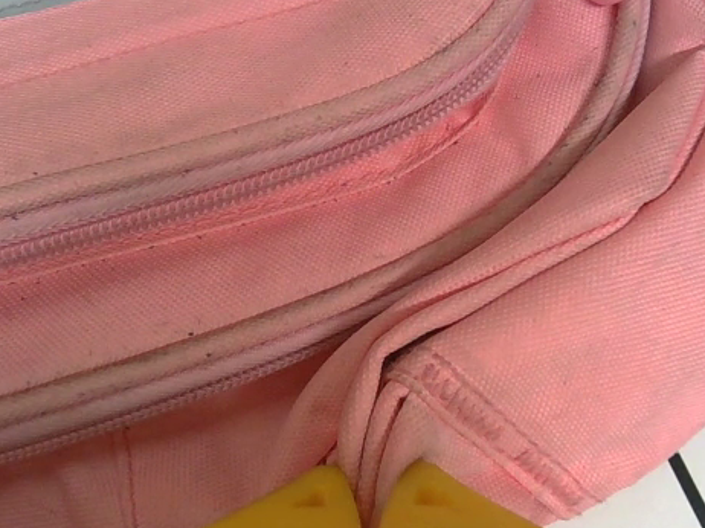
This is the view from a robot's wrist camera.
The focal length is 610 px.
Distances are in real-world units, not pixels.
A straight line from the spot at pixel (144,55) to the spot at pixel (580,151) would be 10 centimetres long.
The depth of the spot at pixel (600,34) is 13 centimetres.
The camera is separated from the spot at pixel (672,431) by 11 centimetres.
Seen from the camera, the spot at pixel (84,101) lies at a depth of 13 centimetres.
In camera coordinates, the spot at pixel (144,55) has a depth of 13 centimetres.
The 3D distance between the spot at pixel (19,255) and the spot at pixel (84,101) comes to 3 centimetres.
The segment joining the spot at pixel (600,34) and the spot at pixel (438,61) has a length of 4 centimetres.
